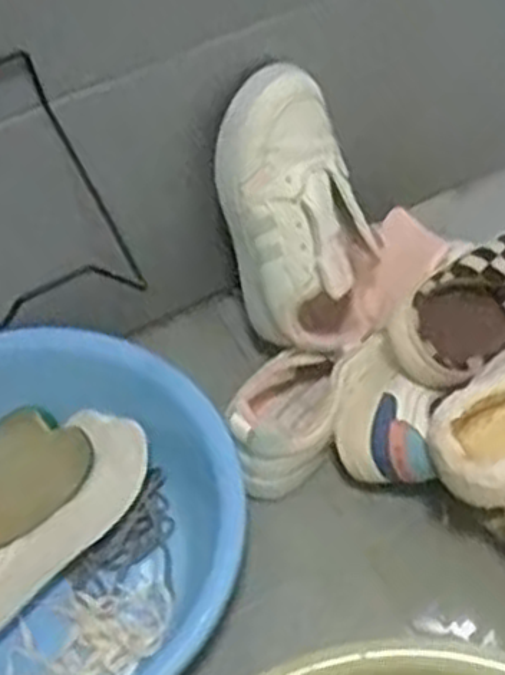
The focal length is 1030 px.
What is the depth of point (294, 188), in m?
0.751
